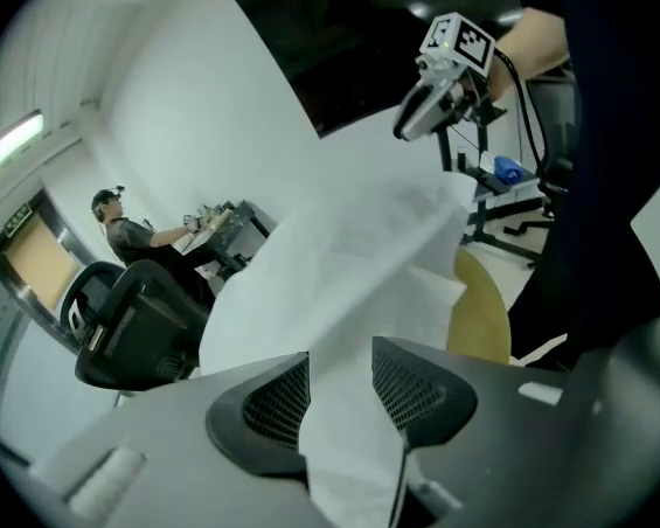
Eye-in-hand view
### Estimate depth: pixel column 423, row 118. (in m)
0.171 meters.

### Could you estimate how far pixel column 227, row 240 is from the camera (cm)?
111.4 centimeters.

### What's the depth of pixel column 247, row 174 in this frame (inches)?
44.3 inches.

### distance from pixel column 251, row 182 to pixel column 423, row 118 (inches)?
50.8 inches.

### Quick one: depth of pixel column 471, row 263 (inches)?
11.0 inches.

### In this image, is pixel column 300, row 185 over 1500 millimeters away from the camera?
No.

